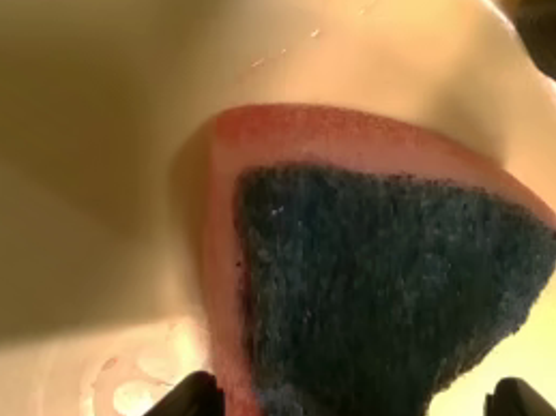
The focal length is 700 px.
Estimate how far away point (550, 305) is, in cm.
13.2
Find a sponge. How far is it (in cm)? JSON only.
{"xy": [381, 243], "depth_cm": 8.6}
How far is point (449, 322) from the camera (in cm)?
9.0
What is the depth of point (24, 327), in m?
0.103
